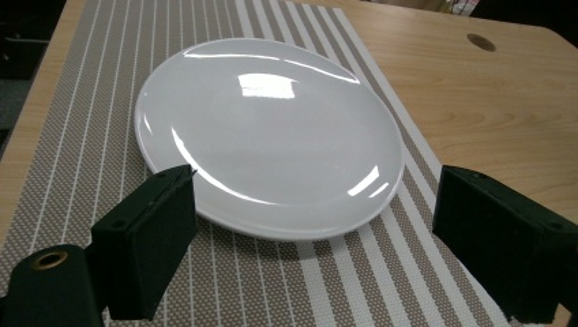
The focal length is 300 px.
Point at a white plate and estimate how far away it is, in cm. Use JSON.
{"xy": [254, 112], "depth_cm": 24.5}
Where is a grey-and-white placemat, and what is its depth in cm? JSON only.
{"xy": [379, 275], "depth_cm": 18.5}
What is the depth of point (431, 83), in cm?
34.6
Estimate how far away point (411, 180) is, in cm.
24.2
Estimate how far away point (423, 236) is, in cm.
21.1
